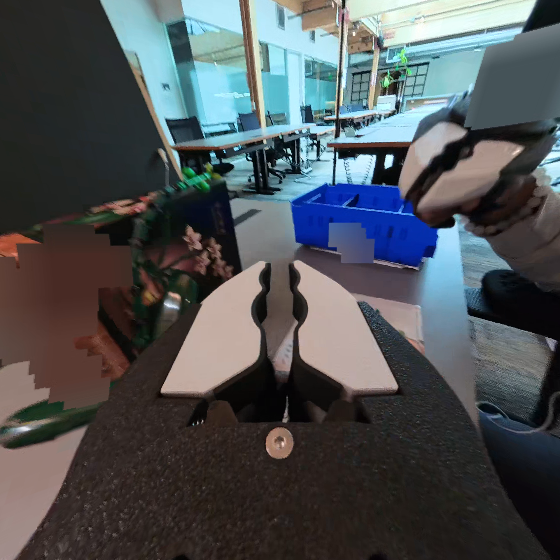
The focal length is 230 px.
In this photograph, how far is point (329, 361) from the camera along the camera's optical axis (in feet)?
0.234

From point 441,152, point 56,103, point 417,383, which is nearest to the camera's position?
point 417,383

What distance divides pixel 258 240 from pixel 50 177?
40.1cm

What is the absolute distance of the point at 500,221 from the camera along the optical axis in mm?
242

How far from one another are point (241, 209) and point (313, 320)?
32.05 inches

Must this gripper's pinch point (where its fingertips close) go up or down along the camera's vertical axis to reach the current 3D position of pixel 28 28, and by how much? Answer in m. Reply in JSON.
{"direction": "up", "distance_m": 0.279}

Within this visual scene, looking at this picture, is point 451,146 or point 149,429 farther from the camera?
point 451,146

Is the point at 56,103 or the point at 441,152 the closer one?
the point at 441,152

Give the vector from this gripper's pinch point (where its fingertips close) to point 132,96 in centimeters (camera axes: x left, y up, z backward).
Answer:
(22.7, 27.4, -21.8)

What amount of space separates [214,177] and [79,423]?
1.069 feet

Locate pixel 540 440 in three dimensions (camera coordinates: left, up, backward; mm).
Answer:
(-348, -215, -315)

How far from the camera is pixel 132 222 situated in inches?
10.08

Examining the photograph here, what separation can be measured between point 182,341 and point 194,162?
10.249 feet

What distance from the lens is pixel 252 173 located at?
453.3 centimetres

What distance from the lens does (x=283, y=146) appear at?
12.227 ft

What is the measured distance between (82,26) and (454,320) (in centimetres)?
65.1

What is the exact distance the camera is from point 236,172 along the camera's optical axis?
15.484 ft

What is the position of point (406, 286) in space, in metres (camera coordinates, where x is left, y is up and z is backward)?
(-0.225, -0.012, -0.418)

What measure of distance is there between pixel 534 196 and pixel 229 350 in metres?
0.326

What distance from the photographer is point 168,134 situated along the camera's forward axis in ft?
14.823

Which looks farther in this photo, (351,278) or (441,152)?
(351,278)

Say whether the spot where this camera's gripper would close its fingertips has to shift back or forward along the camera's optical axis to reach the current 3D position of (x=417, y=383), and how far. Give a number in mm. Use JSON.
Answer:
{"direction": "back", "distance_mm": 79}

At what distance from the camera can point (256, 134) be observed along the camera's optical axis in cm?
296.3

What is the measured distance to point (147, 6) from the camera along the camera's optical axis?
3.955 m

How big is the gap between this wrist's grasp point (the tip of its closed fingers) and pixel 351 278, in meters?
0.335

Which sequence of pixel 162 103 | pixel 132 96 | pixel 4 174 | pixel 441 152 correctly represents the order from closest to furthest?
pixel 441 152, pixel 4 174, pixel 132 96, pixel 162 103

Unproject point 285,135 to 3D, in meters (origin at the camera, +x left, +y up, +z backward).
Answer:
(-0.083, 2.000, -3.252)
